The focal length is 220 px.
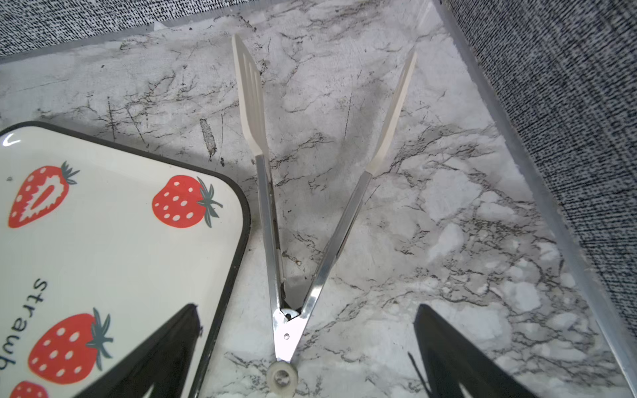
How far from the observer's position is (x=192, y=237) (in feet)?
0.65

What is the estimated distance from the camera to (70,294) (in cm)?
18.9

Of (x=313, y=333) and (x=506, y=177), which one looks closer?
(x=313, y=333)

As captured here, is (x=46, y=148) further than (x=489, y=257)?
Yes

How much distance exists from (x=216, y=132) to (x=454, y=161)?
0.24 metres

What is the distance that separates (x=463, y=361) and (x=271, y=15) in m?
0.33

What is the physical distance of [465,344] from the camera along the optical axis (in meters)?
0.07

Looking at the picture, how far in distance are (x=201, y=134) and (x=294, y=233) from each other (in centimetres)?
13.7

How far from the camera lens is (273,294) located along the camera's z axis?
6.71 inches

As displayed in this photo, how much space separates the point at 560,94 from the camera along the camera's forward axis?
232 mm

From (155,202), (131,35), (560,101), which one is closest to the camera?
(155,202)

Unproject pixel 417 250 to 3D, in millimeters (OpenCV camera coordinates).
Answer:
(96, 49, 198)

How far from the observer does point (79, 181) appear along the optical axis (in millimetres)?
213

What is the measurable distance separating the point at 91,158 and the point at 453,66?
1.270 feet

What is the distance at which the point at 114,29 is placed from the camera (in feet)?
0.94

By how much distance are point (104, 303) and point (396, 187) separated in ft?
0.90

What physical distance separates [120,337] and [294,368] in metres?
0.14

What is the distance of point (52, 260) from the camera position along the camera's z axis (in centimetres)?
19.6

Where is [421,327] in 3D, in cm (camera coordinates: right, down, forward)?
(4.5, 5.0, 8.8)

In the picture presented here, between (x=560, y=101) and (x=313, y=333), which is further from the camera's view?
(x=560, y=101)

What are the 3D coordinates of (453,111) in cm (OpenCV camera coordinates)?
(15.2, -7.9, 23.3)

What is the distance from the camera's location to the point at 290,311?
0.18 metres

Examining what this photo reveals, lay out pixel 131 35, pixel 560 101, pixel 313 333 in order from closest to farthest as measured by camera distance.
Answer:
pixel 313 333, pixel 560 101, pixel 131 35
